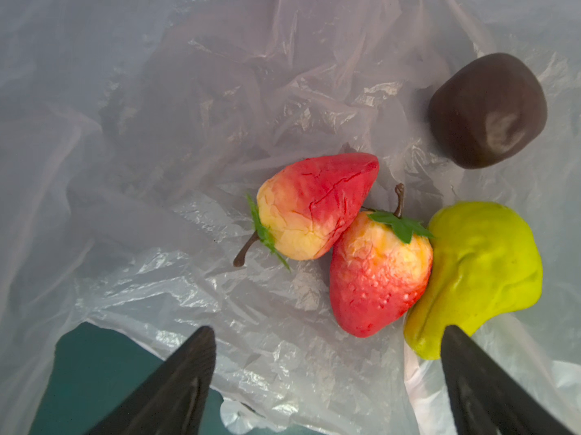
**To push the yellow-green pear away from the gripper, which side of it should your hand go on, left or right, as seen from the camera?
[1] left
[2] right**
1

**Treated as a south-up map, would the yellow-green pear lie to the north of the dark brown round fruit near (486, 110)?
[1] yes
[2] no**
1

